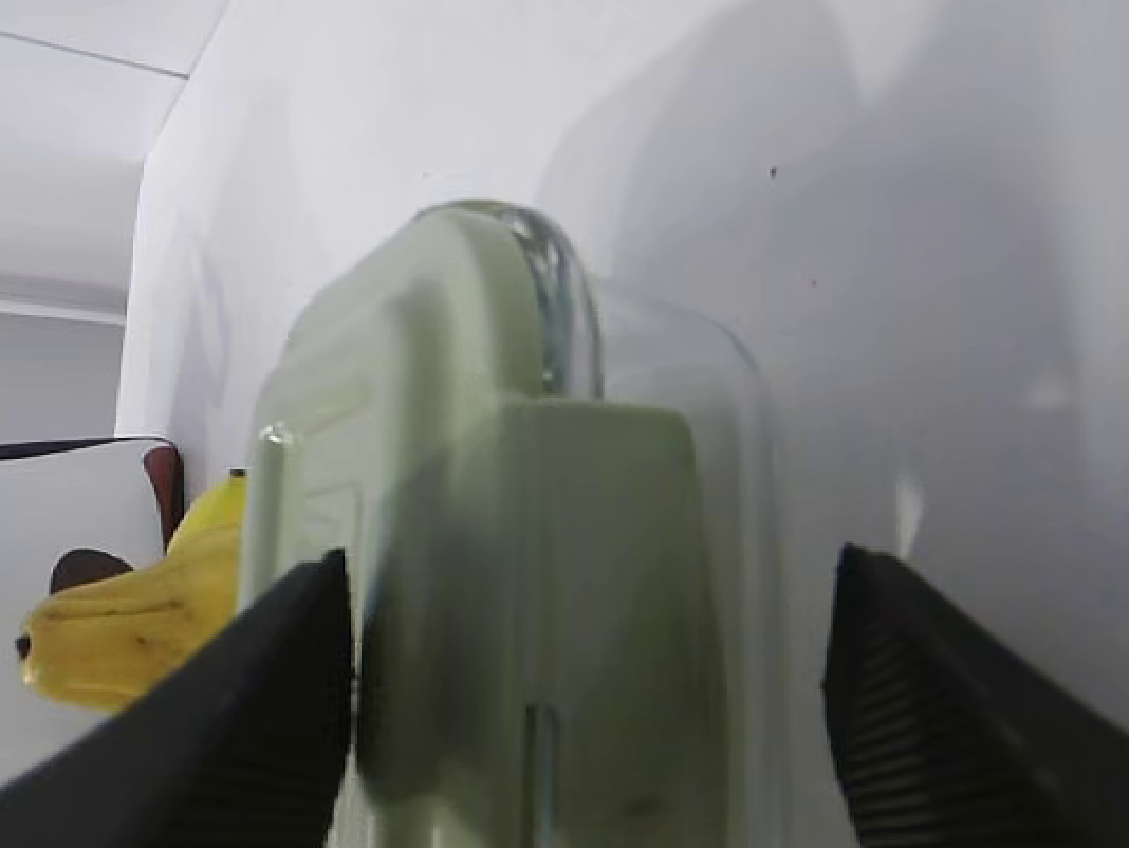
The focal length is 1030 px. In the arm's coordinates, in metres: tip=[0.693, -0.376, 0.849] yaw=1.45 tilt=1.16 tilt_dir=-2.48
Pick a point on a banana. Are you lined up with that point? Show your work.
Banana: pixel (100, 641)
Going straight down, the gripper lands at: (586, 618)
Error right in the picture ≈ -0.186 m
Error up in the picture ≈ 0.006 m (measured parallel to the ground, though from here the point appears below the landing spot)
Picture right, in the arm's axes = (cos(yaw), sin(yaw)) = (cos(1.45), sin(1.45)) = (0.121, 0.993)
Picture up, in the arm's axes = (-sin(yaw), cos(yaw)) = (-0.993, 0.121)
Move = error right * picture right + error up * picture up = -0.186 * (0.121, 0.993) + 0.006 * (-0.993, 0.121) = (-0.028, -0.184) m
Goal = tip + move = (0.693, -0.376) + (-0.028, -0.184) = (0.665, -0.560) m
Length of the move = sqrt((-0.028)^2 + (-0.184)^2) = 0.186 m
Lined up (within 0.02 m)? 0.186 >= 0.02, so no
